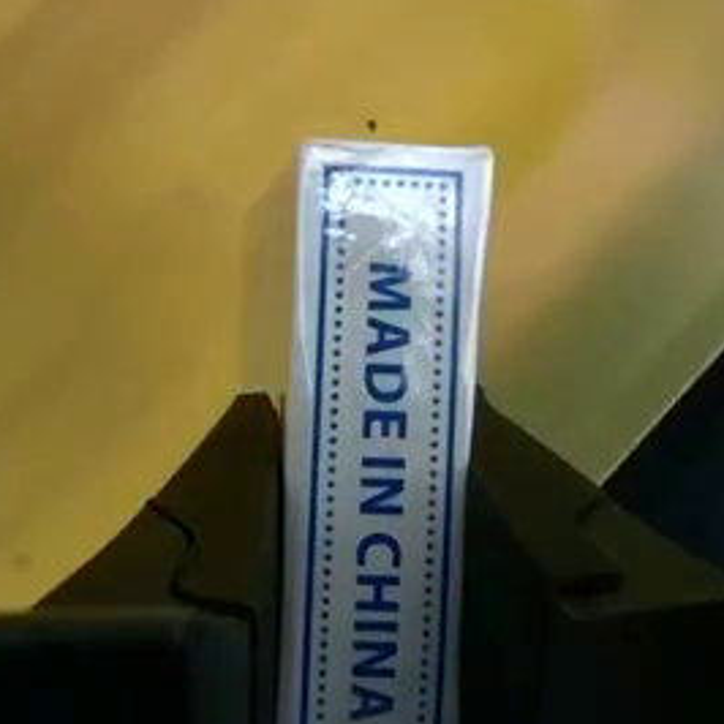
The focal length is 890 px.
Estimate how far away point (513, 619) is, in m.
0.06
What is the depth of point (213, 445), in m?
0.09
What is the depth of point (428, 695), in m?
0.08
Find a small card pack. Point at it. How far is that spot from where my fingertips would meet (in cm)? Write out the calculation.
Where the fingertips would meet: pixel (337, 426), depth ≈ 11.0 cm
Small card pack: pixel (398, 442), depth ≈ 7.9 cm
Forward = object depth - fingertip depth = 7.9 - 11.0 = -3.1 cm
Right of the fingertips ≈ 0.3 cm
Down from the fingertips ≈ -0.4 cm
Straight-line distance = √(forward² + right² + down²) = √((-3.1)² + 0.3² + (-0.4)²) = 3.1 cm
